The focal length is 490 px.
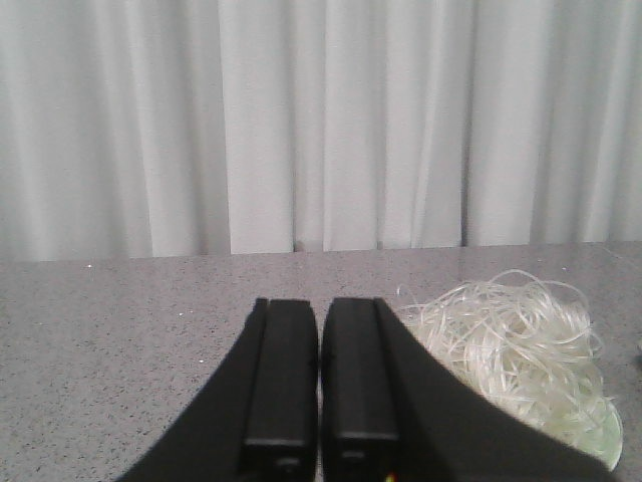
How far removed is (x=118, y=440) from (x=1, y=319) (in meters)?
0.29

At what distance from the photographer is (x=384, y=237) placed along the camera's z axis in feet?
2.48

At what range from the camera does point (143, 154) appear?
0.70 meters

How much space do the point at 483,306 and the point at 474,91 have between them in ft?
1.42

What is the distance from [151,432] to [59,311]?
0.27 meters

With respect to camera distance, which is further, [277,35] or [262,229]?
[262,229]

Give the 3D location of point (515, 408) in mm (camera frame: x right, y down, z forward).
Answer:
(124, 121, 317)

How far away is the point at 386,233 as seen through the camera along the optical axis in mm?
753

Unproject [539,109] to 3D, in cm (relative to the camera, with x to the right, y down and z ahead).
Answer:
(31.3, -15.6, 71.3)

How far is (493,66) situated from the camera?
69.7 cm

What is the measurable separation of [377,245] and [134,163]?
1.274 ft

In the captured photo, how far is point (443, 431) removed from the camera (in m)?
0.07

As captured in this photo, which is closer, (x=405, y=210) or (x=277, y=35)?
(x=277, y=35)

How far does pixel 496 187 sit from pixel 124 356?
0.55 meters

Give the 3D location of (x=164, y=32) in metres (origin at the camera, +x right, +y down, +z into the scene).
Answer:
(-0.212, -0.249, 0.664)

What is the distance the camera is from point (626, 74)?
0.69 meters

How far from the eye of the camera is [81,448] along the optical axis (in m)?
0.36

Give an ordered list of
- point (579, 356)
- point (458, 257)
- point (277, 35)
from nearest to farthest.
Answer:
point (579, 356)
point (277, 35)
point (458, 257)

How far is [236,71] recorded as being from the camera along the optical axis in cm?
67.4

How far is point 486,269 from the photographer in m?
0.69

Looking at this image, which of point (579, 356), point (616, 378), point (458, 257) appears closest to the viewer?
point (579, 356)

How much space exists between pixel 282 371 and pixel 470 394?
3.2 centimetres
